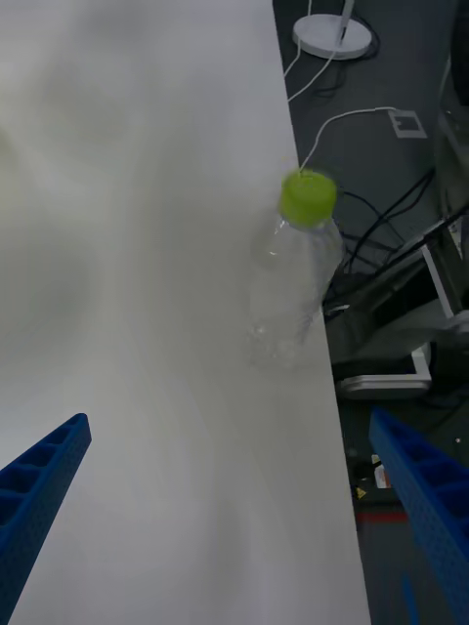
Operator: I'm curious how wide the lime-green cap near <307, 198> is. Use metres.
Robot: approximately 0.030 m
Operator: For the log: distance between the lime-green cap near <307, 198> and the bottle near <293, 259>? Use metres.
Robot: approximately 0.041 m
